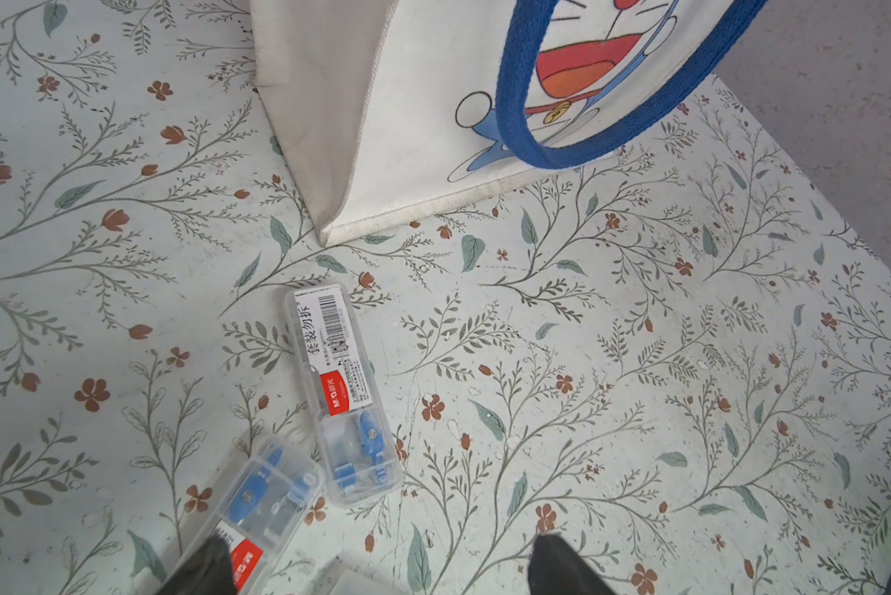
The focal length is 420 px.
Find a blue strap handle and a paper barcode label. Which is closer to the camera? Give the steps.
Blue strap handle: pixel (518, 77), depth ≈ 19.4 cm
Paper barcode label: pixel (333, 354), depth ≈ 25.6 cm
Compare the depths: 19.4 < 25.6
Answer: blue strap handle
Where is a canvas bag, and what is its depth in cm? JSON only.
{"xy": [454, 66], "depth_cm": 20.5}
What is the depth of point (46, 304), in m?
0.242
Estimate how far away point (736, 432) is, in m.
0.329
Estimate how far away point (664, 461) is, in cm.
30.4
